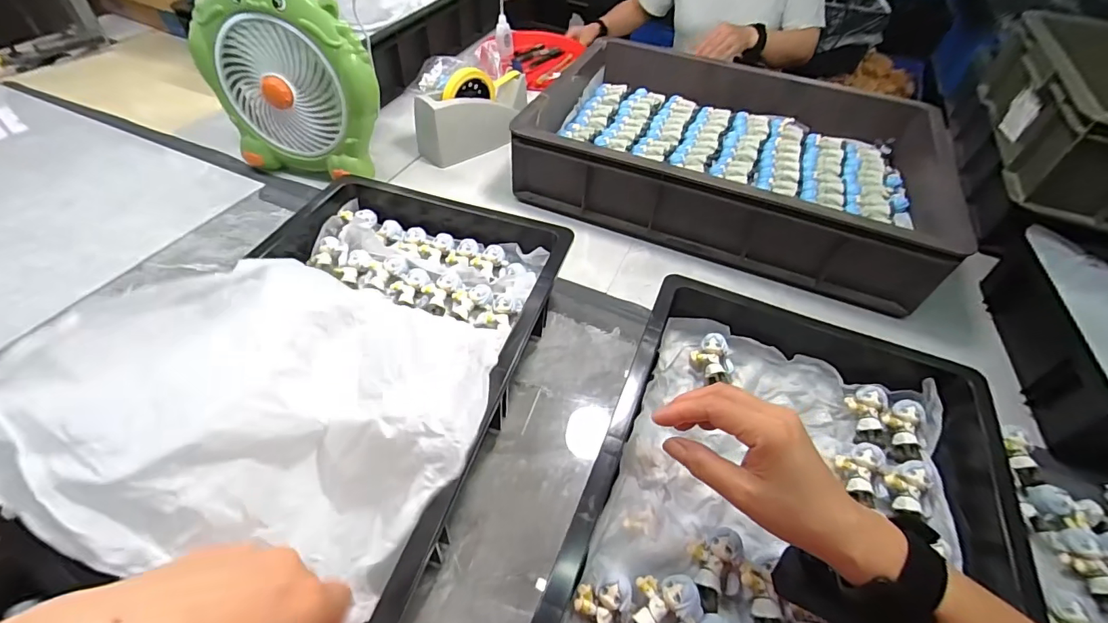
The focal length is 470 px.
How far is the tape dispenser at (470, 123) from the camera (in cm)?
77.1
